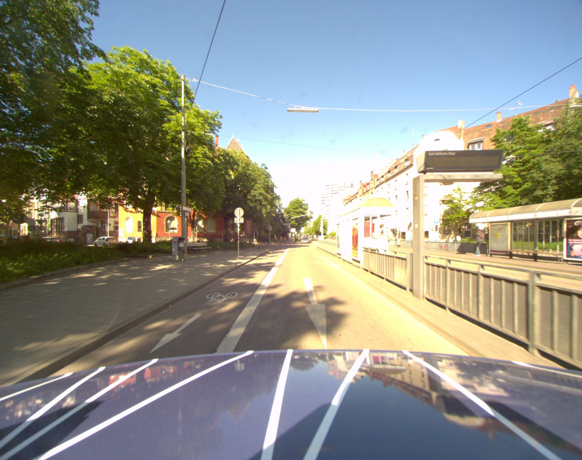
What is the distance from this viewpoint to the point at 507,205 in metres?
22.3

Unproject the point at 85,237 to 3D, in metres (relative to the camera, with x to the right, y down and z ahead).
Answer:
(-41.16, 1.48, 44.97)

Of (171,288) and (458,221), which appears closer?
(171,288)

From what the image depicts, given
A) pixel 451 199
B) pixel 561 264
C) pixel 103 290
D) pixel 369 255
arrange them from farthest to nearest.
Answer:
pixel 451 199 → pixel 561 264 → pixel 369 255 → pixel 103 290

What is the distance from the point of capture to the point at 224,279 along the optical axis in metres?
8.67

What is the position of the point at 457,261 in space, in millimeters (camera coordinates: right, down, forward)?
(10342, 1982, 13981)

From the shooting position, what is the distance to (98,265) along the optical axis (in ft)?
31.4

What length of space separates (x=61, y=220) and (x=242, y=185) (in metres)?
45.5

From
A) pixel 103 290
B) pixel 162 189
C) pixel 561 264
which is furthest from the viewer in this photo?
pixel 162 189

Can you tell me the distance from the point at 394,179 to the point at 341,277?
49.9m

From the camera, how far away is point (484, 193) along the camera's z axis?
2463cm

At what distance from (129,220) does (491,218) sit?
45186 mm

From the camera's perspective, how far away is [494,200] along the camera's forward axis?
2351 centimetres

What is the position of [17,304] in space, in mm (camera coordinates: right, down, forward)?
(-5914, 1616, 4793)

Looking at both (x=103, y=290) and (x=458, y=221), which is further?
(x=458, y=221)

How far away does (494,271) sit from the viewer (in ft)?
33.3

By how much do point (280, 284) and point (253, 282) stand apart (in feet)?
3.37

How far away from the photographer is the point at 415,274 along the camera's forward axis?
485cm

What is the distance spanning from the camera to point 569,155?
61.4 feet

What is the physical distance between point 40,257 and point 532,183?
36407mm

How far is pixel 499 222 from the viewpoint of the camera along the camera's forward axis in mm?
12209

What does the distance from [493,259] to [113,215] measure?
190ft
